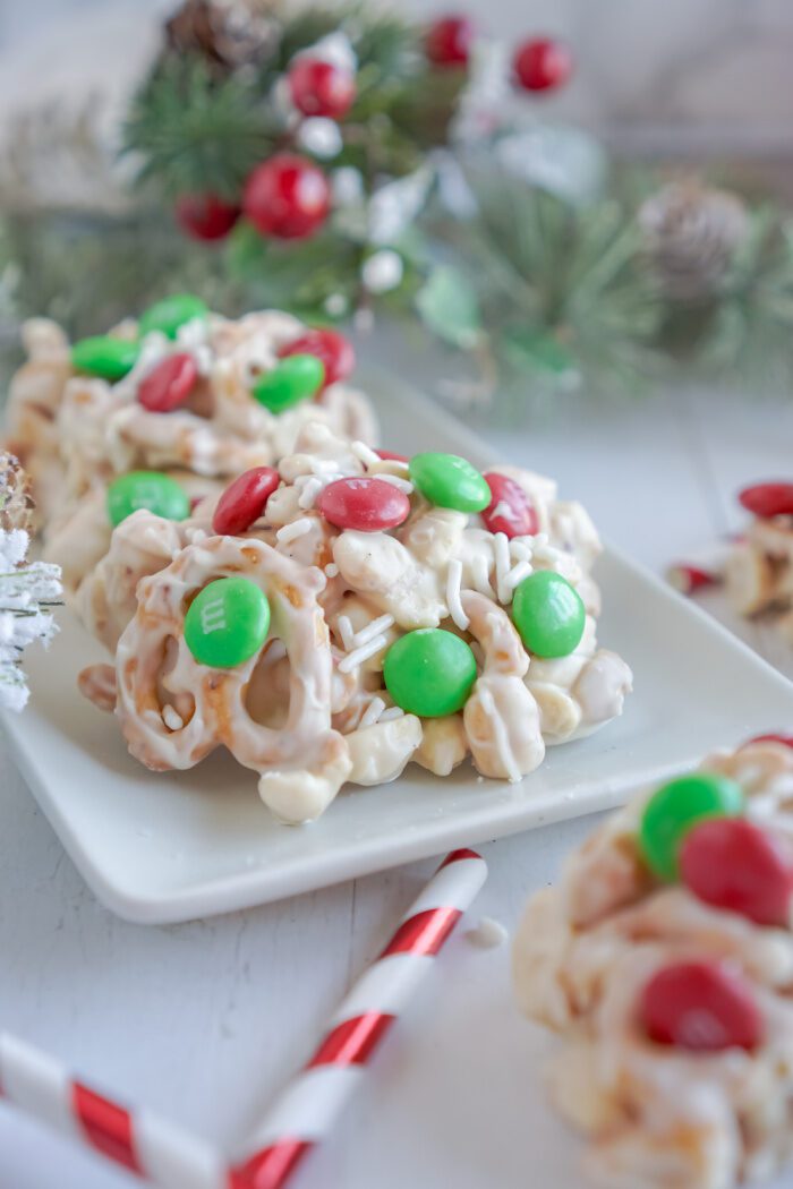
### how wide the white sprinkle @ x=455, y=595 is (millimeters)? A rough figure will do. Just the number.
2

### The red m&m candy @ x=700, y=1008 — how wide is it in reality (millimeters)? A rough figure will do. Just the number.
13

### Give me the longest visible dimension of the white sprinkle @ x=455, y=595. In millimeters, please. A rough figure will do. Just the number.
10

